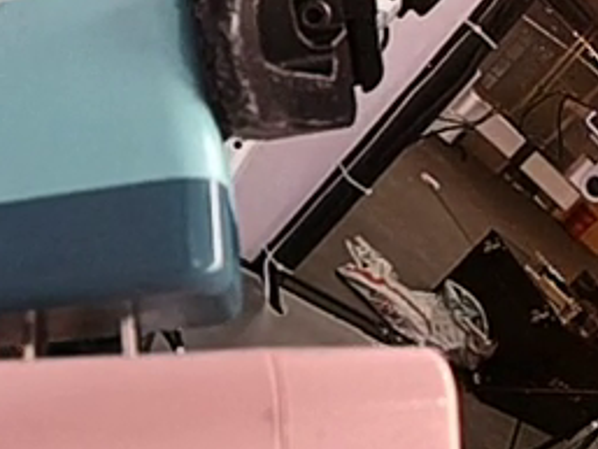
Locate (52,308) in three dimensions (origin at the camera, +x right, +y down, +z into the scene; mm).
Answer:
(-28, 10, 89)

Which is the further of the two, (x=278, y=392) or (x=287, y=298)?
(x=287, y=298)

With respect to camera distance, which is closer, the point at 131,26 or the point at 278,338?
the point at 131,26

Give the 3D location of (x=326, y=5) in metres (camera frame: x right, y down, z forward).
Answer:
(0.006, -0.043, 0.155)

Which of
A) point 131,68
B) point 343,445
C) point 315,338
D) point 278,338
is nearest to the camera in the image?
point 343,445

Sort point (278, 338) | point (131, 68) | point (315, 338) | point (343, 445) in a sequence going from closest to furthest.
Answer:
point (343, 445) < point (131, 68) < point (278, 338) < point (315, 338)

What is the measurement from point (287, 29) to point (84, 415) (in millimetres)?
97

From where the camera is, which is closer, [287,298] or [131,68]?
[131,68]

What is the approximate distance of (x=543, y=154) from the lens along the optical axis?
87.8 cm

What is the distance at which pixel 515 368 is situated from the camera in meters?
3.520

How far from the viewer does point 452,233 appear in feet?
15.577

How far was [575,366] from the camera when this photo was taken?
341.2cm

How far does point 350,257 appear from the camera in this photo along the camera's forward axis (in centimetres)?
342.9

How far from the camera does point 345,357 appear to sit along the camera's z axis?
69 mm

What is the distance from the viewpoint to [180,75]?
9.6 centimetres

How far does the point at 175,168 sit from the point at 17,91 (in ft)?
0.076

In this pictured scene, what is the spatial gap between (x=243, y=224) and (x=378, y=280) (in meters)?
2.595

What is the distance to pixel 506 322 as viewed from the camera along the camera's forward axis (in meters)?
3.591

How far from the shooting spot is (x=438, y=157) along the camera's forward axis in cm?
522.0

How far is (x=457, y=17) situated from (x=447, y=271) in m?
3.479

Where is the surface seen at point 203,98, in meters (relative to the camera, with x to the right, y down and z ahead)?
(-0.011, -0.015, 0.097)

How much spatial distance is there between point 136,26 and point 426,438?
0.202ft
